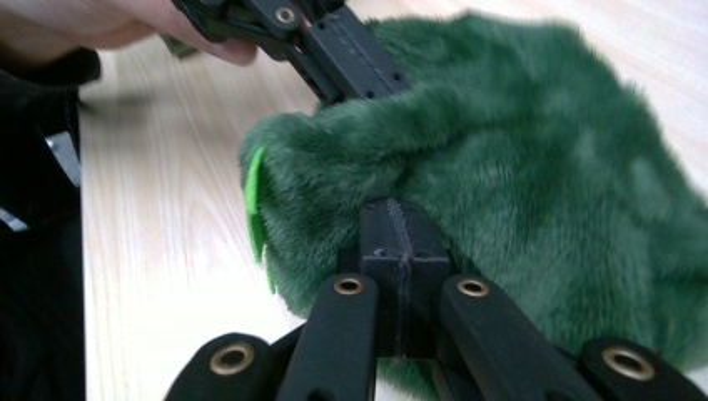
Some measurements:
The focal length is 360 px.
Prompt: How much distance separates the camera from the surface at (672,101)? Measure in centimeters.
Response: 17.6cm.

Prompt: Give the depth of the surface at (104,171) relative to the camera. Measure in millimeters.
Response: 242mm.

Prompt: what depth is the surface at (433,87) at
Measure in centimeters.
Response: 11.2cm.

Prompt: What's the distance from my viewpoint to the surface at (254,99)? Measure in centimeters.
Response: 24.8cm.

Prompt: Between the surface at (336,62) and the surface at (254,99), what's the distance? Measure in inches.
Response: 6.1in.

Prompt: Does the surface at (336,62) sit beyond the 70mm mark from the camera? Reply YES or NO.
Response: YES.

